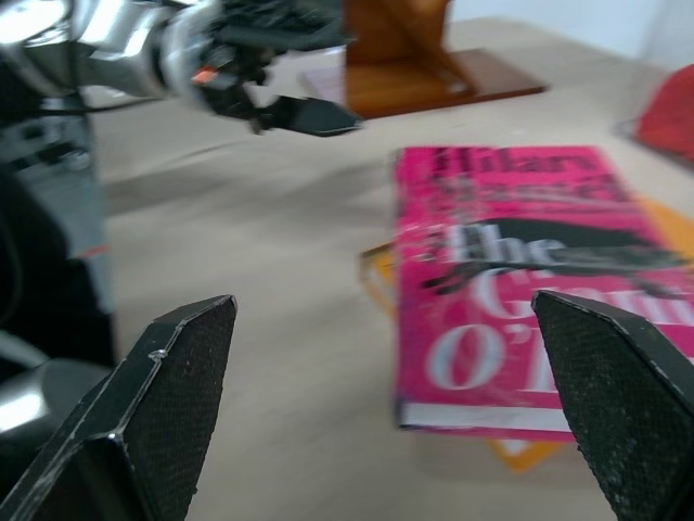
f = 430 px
Along the viewing direction, how far away is the spot at pixel x=530, y=282 in cm? Tell me briefly.
The camera sees the spot at pixel x=530, y=282 at a depth of 22.7 cm.
What's the depth to the spot at pixel x=441, y=361 in cm? Tell me briefly.
The spot at pixel x=441, y=361 appears at a camera distance of 19.3 cm.
how far away is the spot at pixel x=626, y=403 from the camera in this shot
(Unit: cm) Tell me briefly.
The spot at pixel x=626, y=403 sits 6.9 cm from the camera.
Tell me the distance from the viewpoint to the spot at pixel x=125, y=56. (Unit: cm) Tell me briefly.
Seen from the camera, the spot at pixel x=125, y=56 lies at a depth of 27.8 cm.
